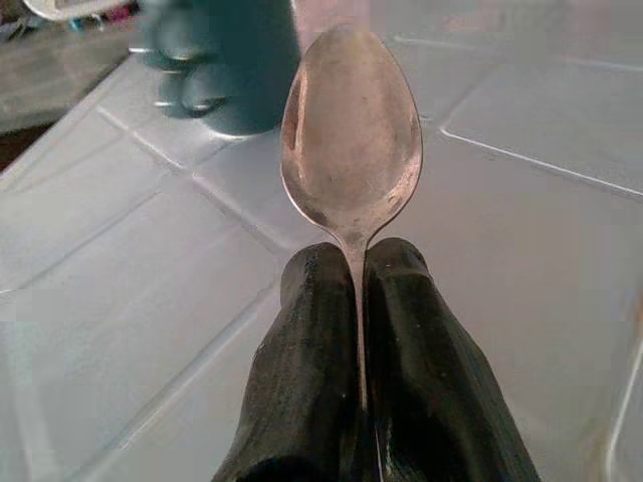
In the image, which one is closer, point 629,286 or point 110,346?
point 629,286

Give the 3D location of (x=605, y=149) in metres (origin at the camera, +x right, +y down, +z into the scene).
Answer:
(0.114, -0.034, 0.161)

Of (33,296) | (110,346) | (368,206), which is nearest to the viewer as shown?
(368,206)

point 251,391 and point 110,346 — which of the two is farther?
point 110,346

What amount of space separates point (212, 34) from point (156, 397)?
15.4cm

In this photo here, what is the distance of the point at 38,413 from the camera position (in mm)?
128

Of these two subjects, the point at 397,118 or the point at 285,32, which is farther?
the point at 285,32

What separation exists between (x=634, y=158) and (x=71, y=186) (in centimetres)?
28.4

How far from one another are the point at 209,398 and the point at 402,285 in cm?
7.7

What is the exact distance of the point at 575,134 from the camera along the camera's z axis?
172 mm

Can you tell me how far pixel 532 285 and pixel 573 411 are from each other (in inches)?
1.50

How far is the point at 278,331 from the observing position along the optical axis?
6.8 centimetres

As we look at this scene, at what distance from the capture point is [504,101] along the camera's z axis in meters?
0.203

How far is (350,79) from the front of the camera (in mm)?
114

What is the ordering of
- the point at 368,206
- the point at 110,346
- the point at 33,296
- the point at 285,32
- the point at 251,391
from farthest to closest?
the point at 285,32
the point at 33,296
the point at 110,346
the point at 368,206
the point at 251,391

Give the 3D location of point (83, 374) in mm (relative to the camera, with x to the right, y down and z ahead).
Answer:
(-79, 46, 136)

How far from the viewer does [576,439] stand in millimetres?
91

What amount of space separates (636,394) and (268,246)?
12.1cm

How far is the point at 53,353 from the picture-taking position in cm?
14.5

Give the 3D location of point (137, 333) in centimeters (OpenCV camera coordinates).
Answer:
(-6.5, 3.5, 14.4)

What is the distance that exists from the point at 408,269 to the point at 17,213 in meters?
0.247

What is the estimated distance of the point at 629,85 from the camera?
0.190 m

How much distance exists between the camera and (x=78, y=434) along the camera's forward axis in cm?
11.9
